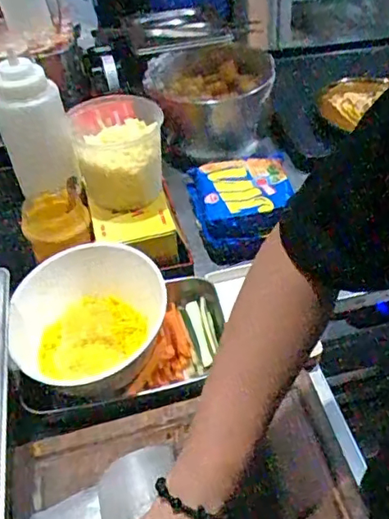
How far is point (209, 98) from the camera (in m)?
0.865
